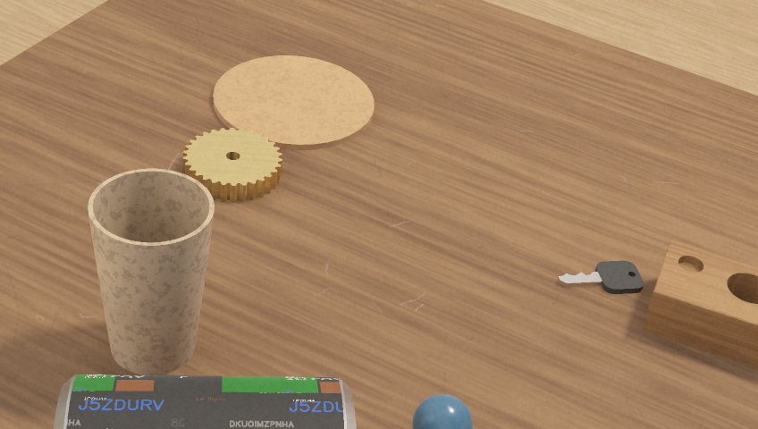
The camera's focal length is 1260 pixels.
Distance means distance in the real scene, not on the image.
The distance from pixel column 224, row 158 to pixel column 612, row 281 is 8.6 inches.
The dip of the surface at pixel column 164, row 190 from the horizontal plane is 86°.
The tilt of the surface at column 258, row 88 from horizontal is 0°.
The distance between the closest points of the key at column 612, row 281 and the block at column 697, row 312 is 0.2 inches.
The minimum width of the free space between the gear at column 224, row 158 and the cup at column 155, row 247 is 3.7 inches.
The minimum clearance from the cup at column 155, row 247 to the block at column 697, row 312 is 8.6 inches.
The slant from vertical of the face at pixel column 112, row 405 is 89°.
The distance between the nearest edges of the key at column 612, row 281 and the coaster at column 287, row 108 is 6.2 inches.
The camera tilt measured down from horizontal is 38°.
